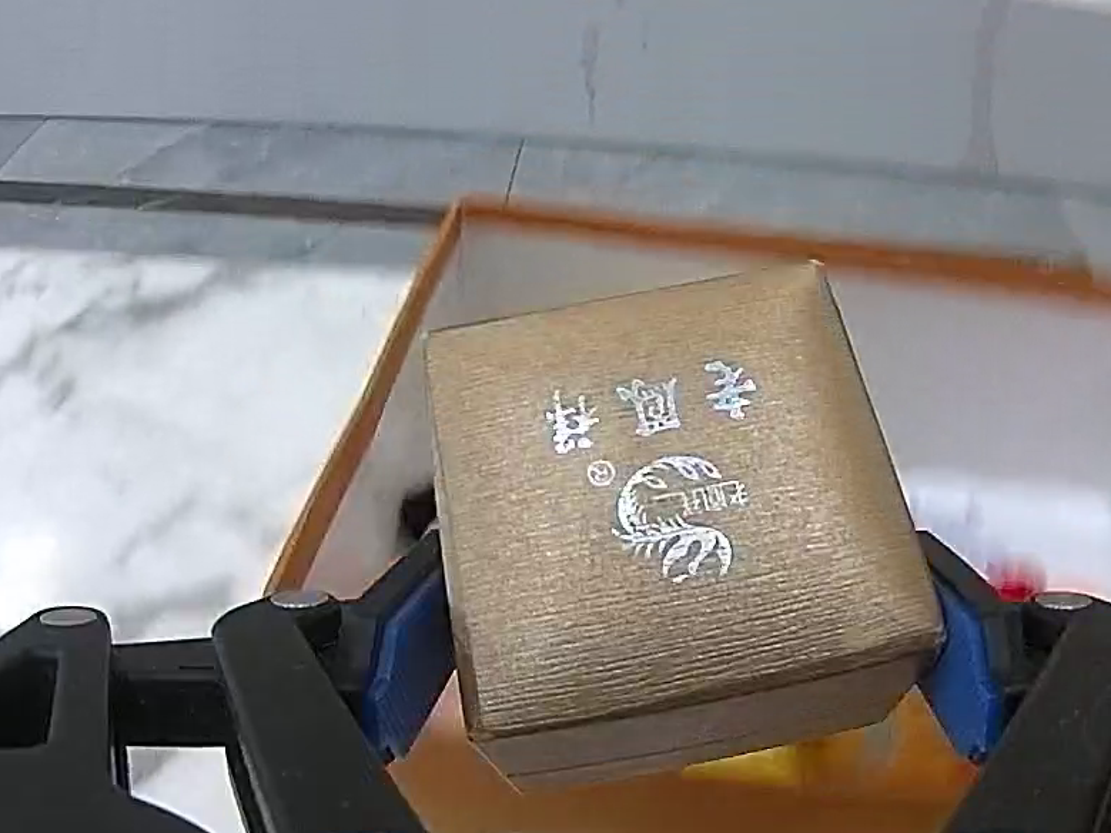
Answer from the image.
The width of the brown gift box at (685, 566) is 5.3 centimeters.
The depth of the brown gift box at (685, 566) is 11.6 centimeters.
